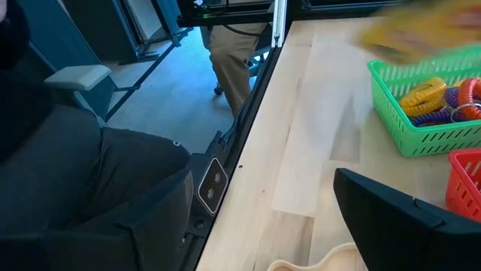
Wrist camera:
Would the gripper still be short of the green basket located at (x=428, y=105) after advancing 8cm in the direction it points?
Yes.
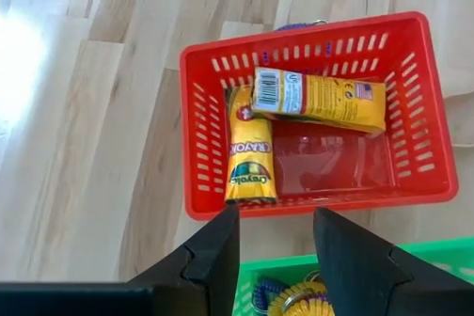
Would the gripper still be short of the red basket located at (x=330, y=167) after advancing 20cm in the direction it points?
No.
